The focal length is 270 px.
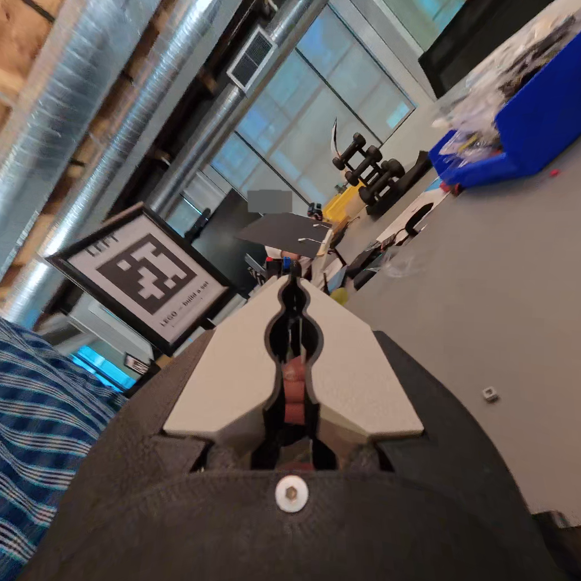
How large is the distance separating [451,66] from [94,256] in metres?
1.487

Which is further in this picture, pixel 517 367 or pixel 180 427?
pixel 517 367

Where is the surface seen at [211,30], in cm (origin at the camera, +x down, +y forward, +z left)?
(-253.1, 285.8, 76.9)

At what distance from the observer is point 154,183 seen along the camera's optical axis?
4.432 meters

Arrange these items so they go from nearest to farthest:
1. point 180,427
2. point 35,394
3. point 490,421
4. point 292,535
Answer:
point 292,535 < point 180,427 < point 490,421 < point 35,394

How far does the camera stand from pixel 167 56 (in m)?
2.734

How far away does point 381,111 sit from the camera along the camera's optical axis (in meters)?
4.621

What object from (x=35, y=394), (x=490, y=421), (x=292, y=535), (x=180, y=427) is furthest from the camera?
(x=35, y=394)

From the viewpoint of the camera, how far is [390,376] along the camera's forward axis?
0.076 metres

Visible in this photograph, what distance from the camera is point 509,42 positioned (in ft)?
1.296

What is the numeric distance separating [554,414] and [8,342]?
425 millimetres

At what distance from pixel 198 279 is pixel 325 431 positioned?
0.681 meters

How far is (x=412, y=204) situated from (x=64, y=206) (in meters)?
3.708

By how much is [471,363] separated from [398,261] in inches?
13.54

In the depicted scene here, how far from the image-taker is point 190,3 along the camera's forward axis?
2588mm

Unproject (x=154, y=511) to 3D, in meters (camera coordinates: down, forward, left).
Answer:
(0.038, 0.045, 0.023)

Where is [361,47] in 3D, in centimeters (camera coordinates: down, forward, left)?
(-370.3, 442.1, -110.6)

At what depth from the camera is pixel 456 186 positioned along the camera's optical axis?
570 mm

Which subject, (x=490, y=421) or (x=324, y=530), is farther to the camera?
(x=490, y=421)

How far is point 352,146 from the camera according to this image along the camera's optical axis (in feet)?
3.674

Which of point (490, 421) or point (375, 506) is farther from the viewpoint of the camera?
point (490, 421)

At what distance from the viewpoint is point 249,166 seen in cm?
494.1

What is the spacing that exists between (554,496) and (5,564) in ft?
0.919
